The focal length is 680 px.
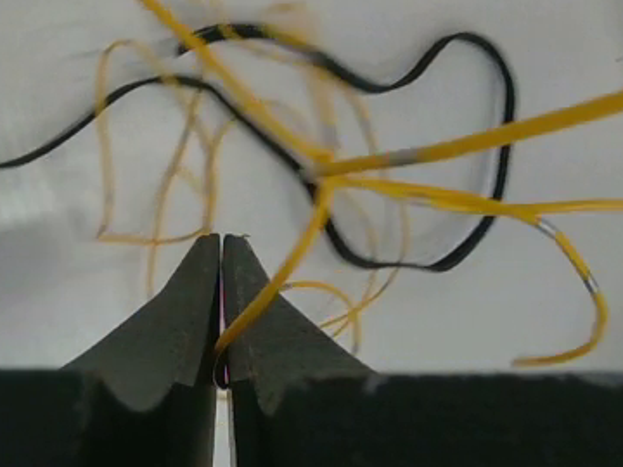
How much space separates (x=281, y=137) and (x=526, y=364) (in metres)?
0.174

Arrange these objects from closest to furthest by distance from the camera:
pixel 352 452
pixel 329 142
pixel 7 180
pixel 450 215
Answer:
1. pixel 352 452
2. pixel 7 180
3. pixel 329 142
4. pixel 450 215

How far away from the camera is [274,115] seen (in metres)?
0.261

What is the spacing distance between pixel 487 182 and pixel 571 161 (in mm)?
63

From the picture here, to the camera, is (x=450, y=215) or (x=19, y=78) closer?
(x=19, y=78)

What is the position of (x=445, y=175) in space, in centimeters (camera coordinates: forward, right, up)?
(31.4, 5.9, 2.7)

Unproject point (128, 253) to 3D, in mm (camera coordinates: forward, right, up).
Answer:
(230, -63, -7)

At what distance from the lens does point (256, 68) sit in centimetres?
25.6

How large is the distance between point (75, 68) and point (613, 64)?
295 millimetres

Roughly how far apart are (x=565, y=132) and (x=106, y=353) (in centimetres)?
32.4

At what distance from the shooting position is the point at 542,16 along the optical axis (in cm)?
34.8

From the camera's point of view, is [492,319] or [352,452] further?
[492,319]

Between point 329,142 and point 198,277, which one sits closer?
point 198,277

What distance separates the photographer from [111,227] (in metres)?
0.226

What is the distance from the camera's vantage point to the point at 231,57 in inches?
9.82

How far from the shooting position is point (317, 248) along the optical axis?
275 mm

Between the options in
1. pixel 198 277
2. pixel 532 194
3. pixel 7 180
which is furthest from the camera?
pixel 532 194

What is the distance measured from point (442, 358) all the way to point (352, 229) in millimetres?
77

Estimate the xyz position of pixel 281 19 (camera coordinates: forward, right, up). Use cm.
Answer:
(26.1, -1.2, 8.4)

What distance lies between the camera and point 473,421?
34 mm

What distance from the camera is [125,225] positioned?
0.229 meters

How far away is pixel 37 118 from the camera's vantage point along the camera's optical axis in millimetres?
210

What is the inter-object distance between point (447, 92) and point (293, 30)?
85 millimetres
